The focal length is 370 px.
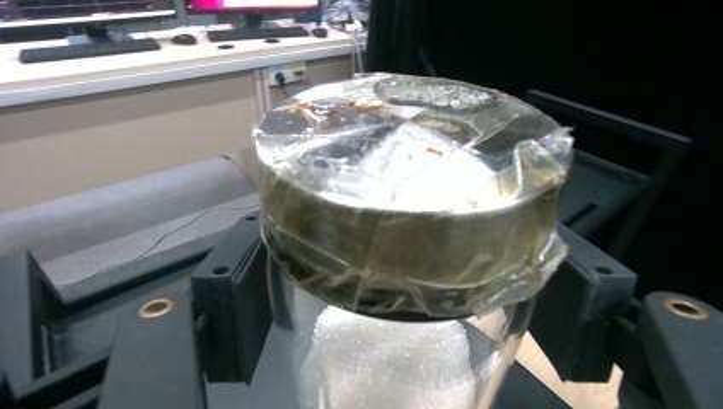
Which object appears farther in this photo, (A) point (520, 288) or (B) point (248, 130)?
(B) point (248, 130)

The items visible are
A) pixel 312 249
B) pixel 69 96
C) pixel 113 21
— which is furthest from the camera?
pixel 113 21

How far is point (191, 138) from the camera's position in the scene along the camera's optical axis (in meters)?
1.457

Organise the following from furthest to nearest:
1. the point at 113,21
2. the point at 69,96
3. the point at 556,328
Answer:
the point at 113,21 > the point at 69,96 > the point at 556,328

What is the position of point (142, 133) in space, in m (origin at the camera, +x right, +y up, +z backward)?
(-0.791, 0.257, -1.328)

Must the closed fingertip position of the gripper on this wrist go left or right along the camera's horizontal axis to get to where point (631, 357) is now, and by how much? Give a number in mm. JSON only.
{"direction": "right", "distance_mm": 41}

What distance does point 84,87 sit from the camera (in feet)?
3.795

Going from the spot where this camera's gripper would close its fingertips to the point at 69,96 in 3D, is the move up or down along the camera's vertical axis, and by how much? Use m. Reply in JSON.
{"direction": "up", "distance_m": 0.346}

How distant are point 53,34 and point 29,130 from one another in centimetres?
63.6

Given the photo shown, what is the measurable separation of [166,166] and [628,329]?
1605 millimetres

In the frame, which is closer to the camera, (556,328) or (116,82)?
(556,328)

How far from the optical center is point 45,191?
3.986 feet

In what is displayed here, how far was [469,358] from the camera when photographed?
0.069 m

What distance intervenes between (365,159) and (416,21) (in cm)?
144.0

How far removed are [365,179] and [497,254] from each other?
0.92 inches

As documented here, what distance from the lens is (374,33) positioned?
134.3cm

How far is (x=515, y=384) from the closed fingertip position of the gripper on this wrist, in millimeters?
501

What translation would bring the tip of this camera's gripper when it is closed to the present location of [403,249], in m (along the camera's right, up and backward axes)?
(-0.003, 0.001, 0.059)

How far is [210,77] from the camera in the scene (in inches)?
55.04

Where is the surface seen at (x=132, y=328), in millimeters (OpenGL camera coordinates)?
(-39, -21, -63)

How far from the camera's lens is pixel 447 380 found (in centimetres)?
7.0

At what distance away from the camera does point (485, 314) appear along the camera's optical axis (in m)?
0.064

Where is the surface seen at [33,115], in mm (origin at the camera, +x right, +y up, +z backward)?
(-987, 270, -1104)

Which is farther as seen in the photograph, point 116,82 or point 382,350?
point 116,82

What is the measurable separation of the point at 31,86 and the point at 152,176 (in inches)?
20.39

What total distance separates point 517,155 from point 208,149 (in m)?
1.616

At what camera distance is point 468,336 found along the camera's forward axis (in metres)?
0.066
